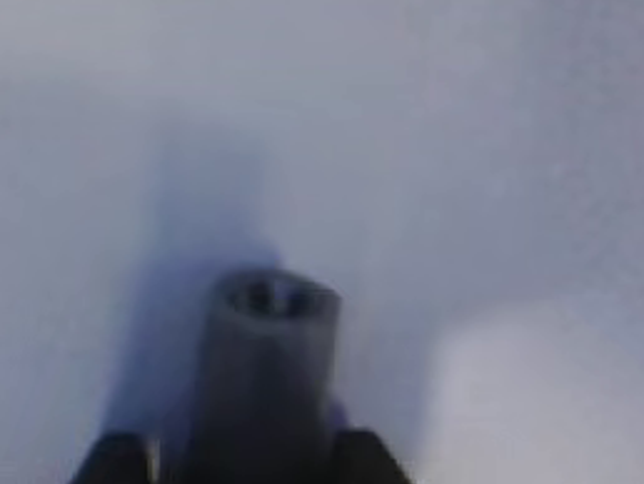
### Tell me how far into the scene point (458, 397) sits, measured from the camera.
12.1 centimetres

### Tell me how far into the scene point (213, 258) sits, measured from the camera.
11.2 centimetres

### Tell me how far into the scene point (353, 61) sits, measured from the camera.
10.6 centimetres

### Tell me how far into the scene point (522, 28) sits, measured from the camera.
10.6 centimetres

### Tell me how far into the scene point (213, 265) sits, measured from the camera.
11.2 centimetres

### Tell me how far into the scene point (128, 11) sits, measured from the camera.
10.2 centimetres

